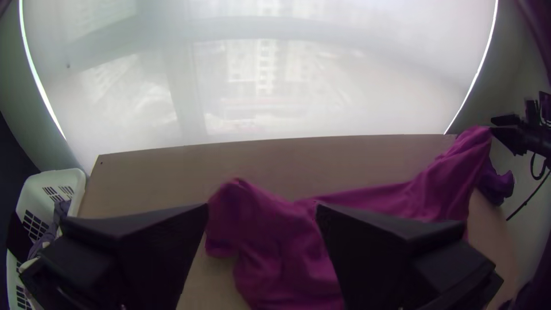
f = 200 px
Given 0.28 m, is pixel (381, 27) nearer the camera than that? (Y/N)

N

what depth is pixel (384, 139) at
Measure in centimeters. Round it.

42 cm

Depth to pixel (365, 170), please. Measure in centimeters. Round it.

36 cm

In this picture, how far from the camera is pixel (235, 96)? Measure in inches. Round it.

21 in

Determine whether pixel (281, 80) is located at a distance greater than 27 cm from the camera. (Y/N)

Y

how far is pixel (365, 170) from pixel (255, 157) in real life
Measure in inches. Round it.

9 in

